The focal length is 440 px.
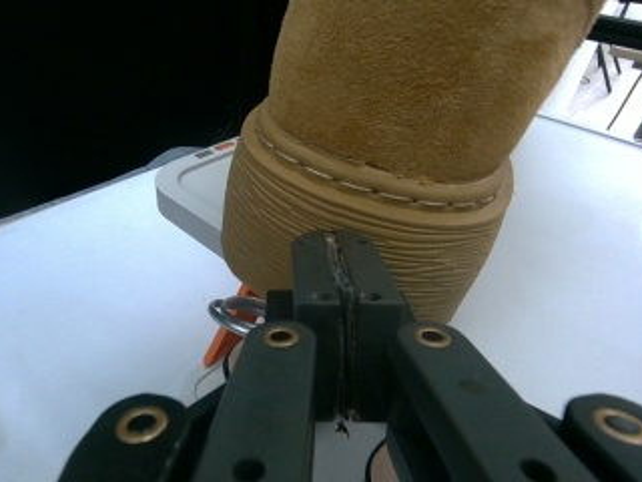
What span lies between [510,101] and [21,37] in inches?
45.49

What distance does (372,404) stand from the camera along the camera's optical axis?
80 mm

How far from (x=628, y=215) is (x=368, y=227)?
0.552 feet

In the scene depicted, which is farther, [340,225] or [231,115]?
[231,115]

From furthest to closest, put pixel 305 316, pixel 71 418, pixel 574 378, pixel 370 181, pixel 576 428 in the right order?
pixel 71 418 > pixel 574 378 > pixel 370 181 > pixel 305 316 > pixel 576 428

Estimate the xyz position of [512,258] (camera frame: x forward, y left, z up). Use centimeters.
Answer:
(17.3, -7.4, -0.7)

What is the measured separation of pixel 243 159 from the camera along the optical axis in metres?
0.118

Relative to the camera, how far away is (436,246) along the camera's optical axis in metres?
0.107

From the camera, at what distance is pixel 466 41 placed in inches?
4.02

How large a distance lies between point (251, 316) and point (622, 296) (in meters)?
0.191

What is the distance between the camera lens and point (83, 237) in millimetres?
402

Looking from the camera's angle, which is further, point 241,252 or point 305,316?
point 241,252

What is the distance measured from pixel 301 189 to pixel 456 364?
0.056m

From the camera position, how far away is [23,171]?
3.426ft

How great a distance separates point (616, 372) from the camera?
5.17 inches

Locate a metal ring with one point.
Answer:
(227, 314)

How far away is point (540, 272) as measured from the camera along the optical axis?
6.58 inches

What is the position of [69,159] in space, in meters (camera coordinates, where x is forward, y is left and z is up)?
(1.141, 0.687, 0.222)
